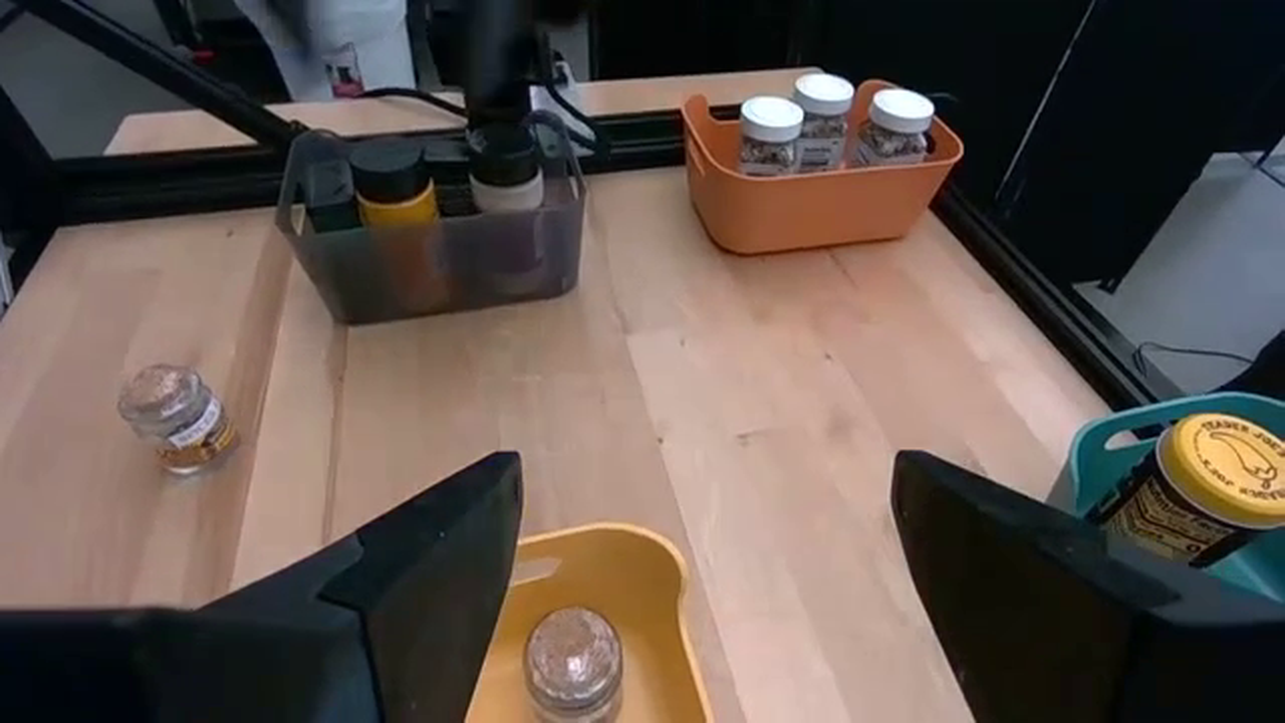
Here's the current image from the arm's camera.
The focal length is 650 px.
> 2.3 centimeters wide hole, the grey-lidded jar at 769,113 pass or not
no
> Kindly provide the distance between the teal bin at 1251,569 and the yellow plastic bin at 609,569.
34.6 centimeters or so.
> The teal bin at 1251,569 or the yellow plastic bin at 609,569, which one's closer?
The yellow plastic bin sits closer.
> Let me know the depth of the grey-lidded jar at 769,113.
The depth is 46.5 centimeters.
